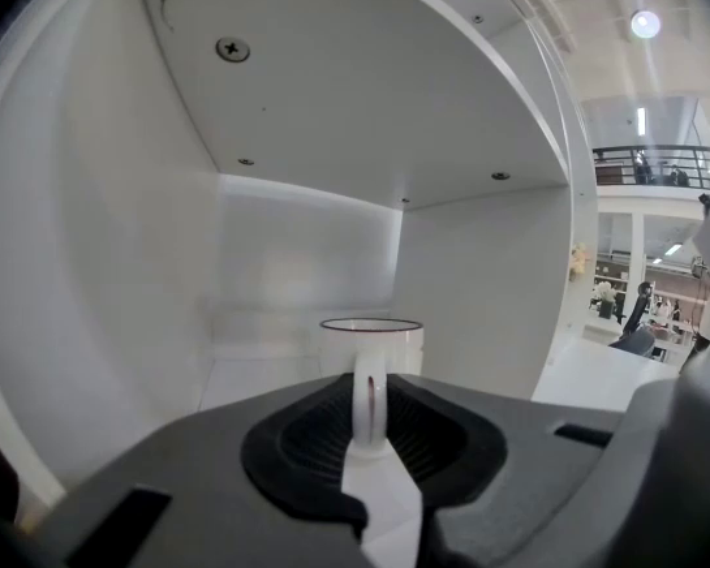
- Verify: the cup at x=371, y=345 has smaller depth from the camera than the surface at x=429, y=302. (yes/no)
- yes
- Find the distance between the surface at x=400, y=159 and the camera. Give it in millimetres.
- 138mm
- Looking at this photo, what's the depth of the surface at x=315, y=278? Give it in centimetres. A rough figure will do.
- 28cm
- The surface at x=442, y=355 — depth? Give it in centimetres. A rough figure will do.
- 21cm
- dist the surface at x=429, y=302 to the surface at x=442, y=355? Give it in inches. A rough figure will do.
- 3in
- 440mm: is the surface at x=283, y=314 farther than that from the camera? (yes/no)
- no
